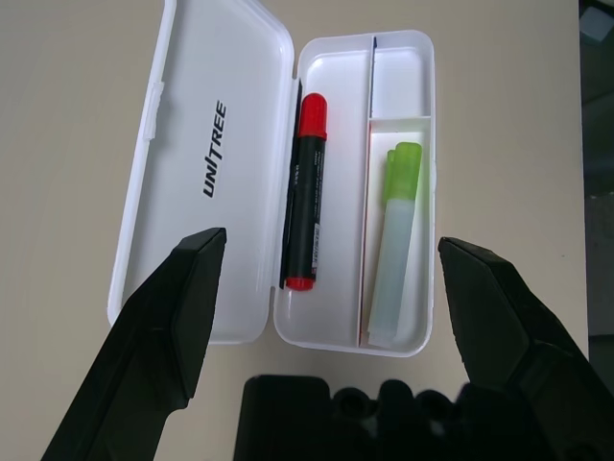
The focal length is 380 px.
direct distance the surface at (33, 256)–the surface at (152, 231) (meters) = 0.166
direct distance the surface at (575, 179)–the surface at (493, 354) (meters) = 0.168
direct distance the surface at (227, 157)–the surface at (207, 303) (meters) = 0.120
